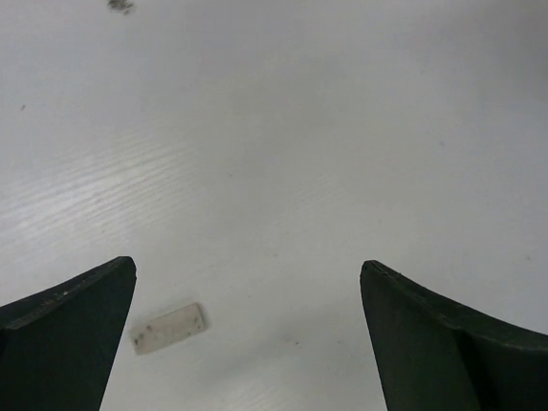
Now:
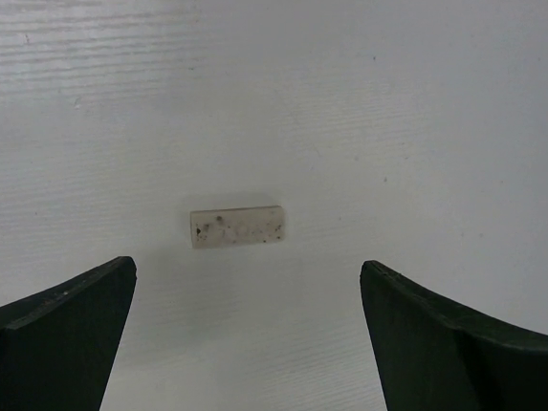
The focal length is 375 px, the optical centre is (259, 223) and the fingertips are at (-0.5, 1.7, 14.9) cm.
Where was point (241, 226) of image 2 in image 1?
[167, 327]
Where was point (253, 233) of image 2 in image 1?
[178, 330]
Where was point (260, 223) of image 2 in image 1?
[181, 321]
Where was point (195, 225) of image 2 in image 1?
[133, 337]
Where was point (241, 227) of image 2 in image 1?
[167, 329]
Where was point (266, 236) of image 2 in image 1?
[189, 329]
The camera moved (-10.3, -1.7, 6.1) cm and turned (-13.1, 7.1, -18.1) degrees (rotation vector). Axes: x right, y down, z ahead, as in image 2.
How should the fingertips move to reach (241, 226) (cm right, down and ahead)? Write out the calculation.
Match in image 1: (167, 327)
Lens distortion: small
Corrected for the turn = (167, 327) rotated by (13.1, -7.1, 18.1) degrees = (105, 201)
Disparity in x = 105 - 241 = -136 px
Pixels from centre = 105 - 259 = -154 px
Depth = (focal length * move right - pixels from centre * move ahead) / disparity = (375 * (-10.3) - (-154) * 6.1) / (-136) = (-3862.5 - (-939.4)) / (-136) = -2923.1 / (-136) = 21.5 cm
Right of the camera = (x - centre x) * depth / focal length = (241 - 259) * 21.5 / 375 = -1.0 cm
Down from the camera = (y - centre y) * depth / focal length = (226 - 223) * 21.5 / 375 = 0.2 cm
From the fingertips = (right, down, depth) - fingertips = (-1.0, 0.2, 21.5) - (-0.5, 1.7, 14.9) = (-0.5, -1.5, 6.6) cm
Is that point where the fingertips would close? no
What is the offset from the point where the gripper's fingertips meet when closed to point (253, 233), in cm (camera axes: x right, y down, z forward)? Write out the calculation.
Match in image 1: (178, 330)
Lens distortion: small
Corrected for the turn = (178, 330) rotated by (13.1, -7.1, 18.1) degrees = (115, 207)
Disparity in x = 115 - 253 = -138 px
Pixels from centre = 115 - 259 = -144 px
Depth = (focal length * move right - pixels from centre * move ahead) / disparity = (375 * (-10.3) - (-144) * 6.1) / (-138) = (-3862.5 - (-878.4)) / (-138) = -2984.1 / (-138) = 21.6 cm
Right of the camera = (x - centre x) * depth / focal length = (253 - 259) * 21.6 / 375 = -0.3 cm
Down from the camera = (y - centre y) * depth / focal length = (233 - 223) * 21.6 / 375 = 0.6 cm
From the fingertips = (right, down, depth) - fingertips = (-0.3, 0.6, 21.6) - (-0.5, 1.7, 14.9) = (0.2, -1.1, 6.7) cm
Is that point where the fingertips would close? no
